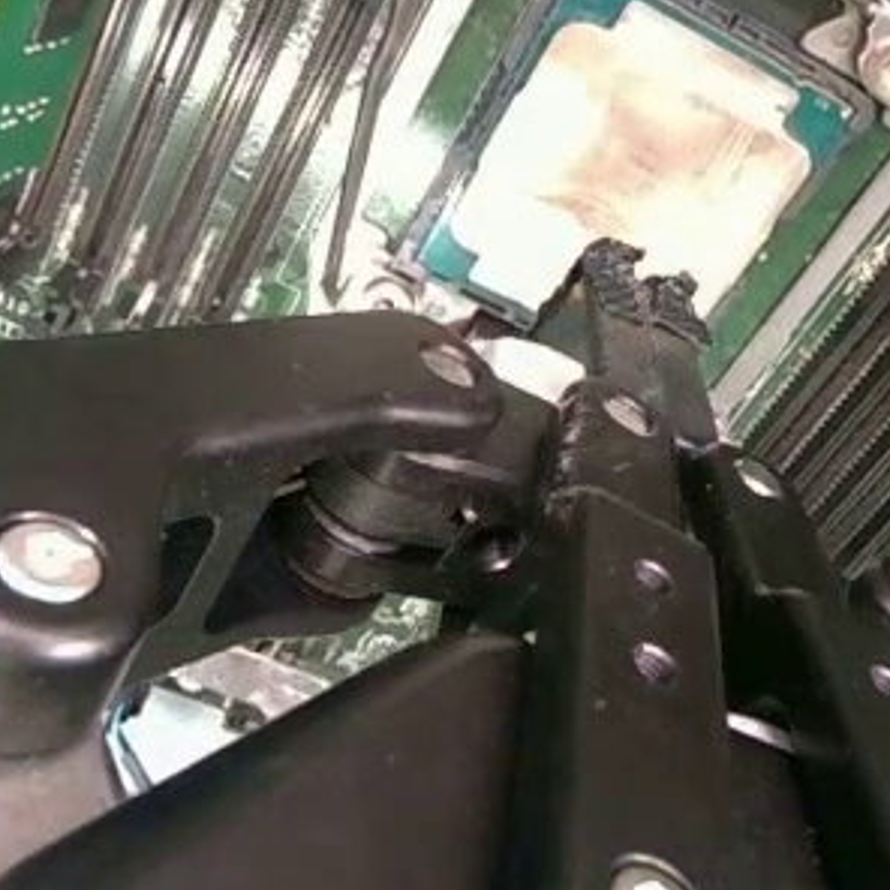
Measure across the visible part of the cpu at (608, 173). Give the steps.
Real size: about 4.4 cm
Edge pixels: (503, 110), (751, 258)
Size in the image = sqrt((751 - 503)^2 + (258 - 110)^2) = 289 px
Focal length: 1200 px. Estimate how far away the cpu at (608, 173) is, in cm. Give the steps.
Distance = focal length * real size / size in the image = 1200 * 4.4 / 289 = 18.3 cm
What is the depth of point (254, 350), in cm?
10.1
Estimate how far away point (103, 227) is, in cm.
18.4
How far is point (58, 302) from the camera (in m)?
0.182
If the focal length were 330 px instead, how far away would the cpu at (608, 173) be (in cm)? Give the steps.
Distance = focal length * real size / size in the image = 330 * 4.4 / 289 = 5.0 cm
